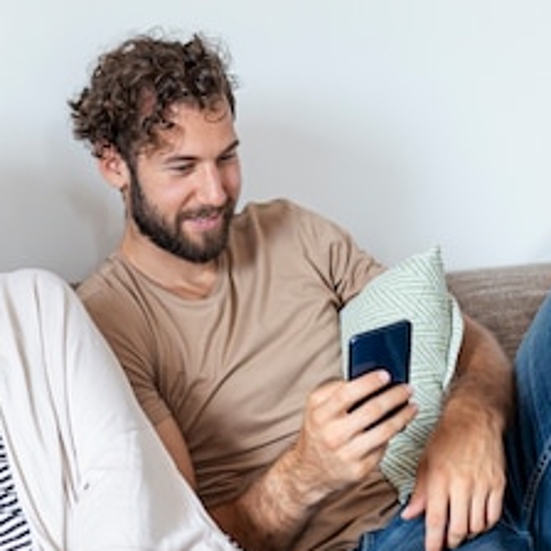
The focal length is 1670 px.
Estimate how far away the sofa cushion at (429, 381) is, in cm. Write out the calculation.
Opposite edges: (345, 304), (412, 492)
Real span ≈ 26.8 cm
Apparent span = √((412 − 345)² + (492 − 304)²) = 200 px
Depth = focal length × real span ÷ apparent span = 1670 × 26.8 ÷ 200 = 223.8 cm
